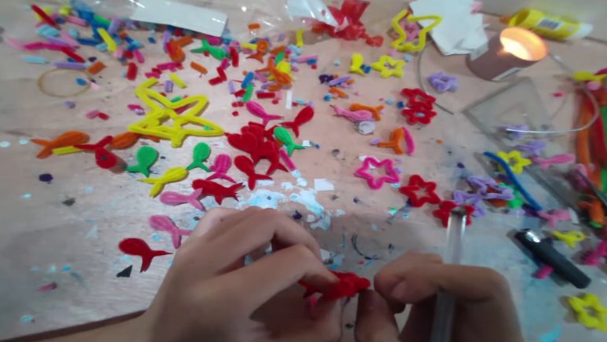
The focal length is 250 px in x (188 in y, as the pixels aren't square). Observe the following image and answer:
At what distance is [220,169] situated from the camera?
0.701 feet

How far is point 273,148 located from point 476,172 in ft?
0.741

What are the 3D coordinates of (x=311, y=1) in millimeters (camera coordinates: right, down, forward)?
(7, -224, 252)

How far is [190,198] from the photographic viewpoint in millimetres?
195

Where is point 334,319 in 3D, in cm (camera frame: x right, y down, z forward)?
(1.4, 9.1, 11.7)

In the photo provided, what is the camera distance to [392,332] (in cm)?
11.3

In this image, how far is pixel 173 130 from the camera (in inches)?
8.34

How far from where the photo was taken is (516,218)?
28.1 centimetres

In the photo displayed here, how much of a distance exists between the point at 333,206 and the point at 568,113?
0.373 meters

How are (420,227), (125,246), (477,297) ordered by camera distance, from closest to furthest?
1. (477,297)
2. (125,246)
3. (420,227)

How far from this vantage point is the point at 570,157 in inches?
12.18

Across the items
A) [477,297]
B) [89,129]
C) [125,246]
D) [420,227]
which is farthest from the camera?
[420,227]

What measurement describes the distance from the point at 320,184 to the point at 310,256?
0.431ft

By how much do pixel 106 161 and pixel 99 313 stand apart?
146mm

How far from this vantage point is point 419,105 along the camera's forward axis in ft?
0.964

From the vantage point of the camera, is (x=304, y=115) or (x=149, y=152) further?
(x=304, y=115)

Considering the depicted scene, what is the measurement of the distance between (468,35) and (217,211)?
42.2 centimetres

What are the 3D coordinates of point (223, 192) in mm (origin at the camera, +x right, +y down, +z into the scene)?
(-68, 24, 204)

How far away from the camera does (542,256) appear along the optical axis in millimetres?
270

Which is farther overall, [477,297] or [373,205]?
[373,205]

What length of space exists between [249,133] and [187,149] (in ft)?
0.197

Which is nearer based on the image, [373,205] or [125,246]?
[125,246]

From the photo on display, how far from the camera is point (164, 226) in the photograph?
0.187m
